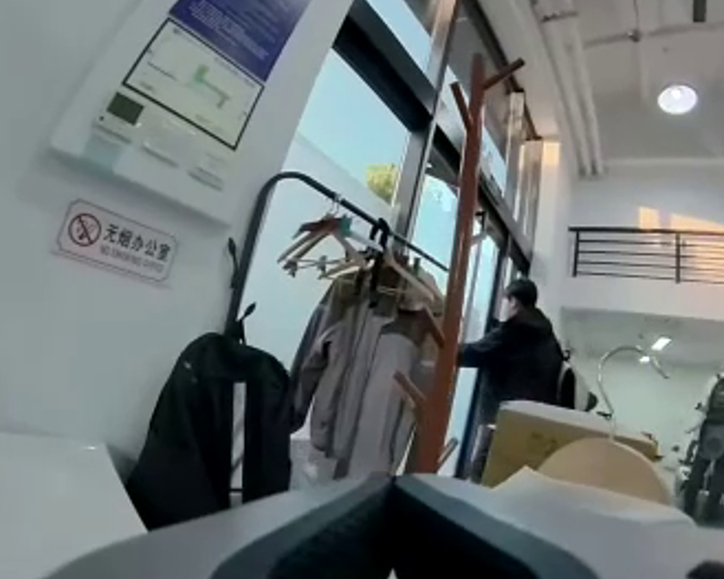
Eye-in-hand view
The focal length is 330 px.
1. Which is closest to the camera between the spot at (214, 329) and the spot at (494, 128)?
spot at (214, 329)
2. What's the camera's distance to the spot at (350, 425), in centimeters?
108.8
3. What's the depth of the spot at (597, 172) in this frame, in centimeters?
452.0
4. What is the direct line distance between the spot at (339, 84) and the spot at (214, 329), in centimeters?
136.2
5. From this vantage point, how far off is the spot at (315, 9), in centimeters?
89.3
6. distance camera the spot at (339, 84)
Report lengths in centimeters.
152.3
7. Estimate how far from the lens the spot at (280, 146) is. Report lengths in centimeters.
86.6
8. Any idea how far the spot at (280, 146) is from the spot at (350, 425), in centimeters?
90.3
